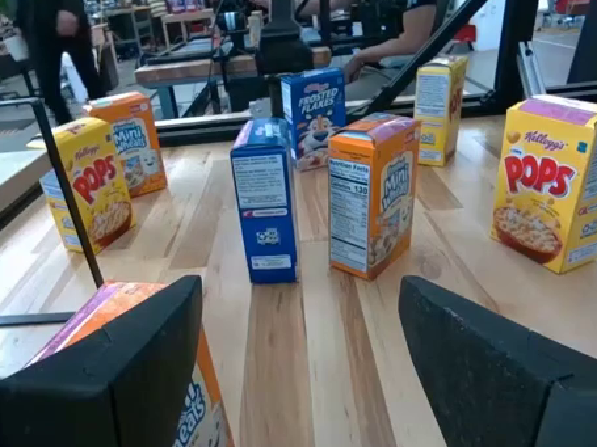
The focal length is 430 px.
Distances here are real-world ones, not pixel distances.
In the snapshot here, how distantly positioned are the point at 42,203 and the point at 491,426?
0.626 meters

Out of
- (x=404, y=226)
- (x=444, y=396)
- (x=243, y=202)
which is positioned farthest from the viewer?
(x=404, y=226)

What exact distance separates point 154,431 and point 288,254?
281 millimetres

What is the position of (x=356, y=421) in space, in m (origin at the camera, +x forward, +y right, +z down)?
(0.250, 0.033, 0.116)

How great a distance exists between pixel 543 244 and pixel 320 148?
0.305 m

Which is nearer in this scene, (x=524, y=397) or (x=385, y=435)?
(x=524, y=397)

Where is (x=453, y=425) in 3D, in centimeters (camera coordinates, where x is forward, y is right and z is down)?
(8.4, 3.0, 3.9)

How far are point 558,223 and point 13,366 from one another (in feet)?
1.407

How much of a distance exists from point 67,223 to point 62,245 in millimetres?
51

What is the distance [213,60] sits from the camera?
1674 mm

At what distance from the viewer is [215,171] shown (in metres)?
0.613

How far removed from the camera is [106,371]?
2.30 inches

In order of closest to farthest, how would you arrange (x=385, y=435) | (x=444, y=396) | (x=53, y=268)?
(x=444, y=396)
(x=385, y=435)
(x=53, y=268)

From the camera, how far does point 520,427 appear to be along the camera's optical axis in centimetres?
6.6

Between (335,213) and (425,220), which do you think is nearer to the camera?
(335,213)

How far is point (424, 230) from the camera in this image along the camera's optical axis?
1.417ft

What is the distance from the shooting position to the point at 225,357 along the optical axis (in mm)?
300

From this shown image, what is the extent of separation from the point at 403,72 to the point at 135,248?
1.684 ft

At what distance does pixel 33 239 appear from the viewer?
475 mm

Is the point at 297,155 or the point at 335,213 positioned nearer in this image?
the point at 335,213

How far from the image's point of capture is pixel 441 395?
88 mm

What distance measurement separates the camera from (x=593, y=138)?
0.982ft

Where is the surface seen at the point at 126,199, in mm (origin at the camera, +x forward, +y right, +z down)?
(469, -196, -27)
